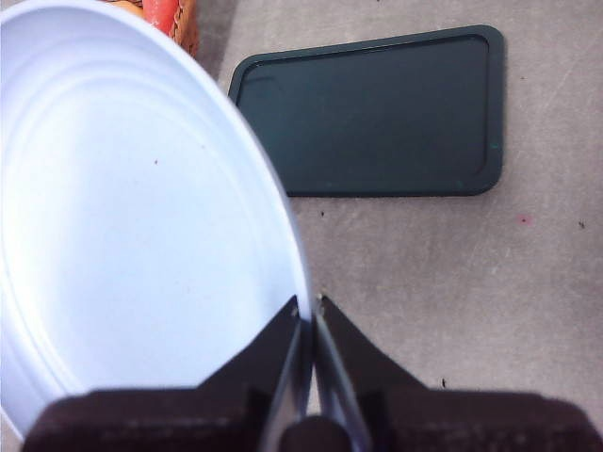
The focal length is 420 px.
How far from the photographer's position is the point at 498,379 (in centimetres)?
28.9

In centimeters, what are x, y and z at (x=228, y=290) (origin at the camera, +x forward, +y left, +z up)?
(15.5, 2.9, -2.4)

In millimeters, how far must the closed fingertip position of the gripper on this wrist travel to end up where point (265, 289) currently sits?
20

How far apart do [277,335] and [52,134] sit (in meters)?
0.132

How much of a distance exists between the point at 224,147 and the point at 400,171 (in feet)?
0.828

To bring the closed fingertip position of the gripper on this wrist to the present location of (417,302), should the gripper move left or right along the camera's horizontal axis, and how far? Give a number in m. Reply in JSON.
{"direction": "right", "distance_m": 0.083}

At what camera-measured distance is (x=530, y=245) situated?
313mm

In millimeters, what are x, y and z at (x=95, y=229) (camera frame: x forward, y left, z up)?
(174, 87, -2)

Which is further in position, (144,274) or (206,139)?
(144,274)

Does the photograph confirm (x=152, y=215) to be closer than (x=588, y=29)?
Yes

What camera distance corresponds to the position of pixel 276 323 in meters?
0.107

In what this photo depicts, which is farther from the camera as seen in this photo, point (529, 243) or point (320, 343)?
point (529, 243)

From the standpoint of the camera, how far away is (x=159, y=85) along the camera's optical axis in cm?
14.1

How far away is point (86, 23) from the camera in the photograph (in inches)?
5.45

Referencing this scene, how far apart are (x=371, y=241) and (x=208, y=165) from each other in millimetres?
230

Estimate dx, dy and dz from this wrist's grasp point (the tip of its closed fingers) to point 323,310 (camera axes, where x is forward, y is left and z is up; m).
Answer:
(-0.017, -0.004, 0.002)

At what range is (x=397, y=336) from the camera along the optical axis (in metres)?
0.321

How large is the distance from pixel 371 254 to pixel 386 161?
0.282ft

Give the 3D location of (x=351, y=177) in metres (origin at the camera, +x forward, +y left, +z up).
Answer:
(0.380, -0.038, 0.042)

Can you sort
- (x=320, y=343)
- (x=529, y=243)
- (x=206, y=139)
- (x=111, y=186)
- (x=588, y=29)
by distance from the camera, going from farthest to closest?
(x=588, y=29)
(x=529, y=243)
(x=111, y=186)
(x=206, y=139)
(x=320, y=343)

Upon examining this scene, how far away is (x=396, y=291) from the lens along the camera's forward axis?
0.333m

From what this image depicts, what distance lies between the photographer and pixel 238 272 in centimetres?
15.1

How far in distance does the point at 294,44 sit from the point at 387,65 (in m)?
0.116

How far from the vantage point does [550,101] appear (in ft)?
1.137

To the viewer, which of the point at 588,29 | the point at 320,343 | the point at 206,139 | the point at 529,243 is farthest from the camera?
the point at 588,29

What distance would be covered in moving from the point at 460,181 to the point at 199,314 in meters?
0.254

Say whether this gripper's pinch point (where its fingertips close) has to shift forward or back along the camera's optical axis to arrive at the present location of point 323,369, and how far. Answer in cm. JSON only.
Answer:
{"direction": "back", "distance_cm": 2.7}
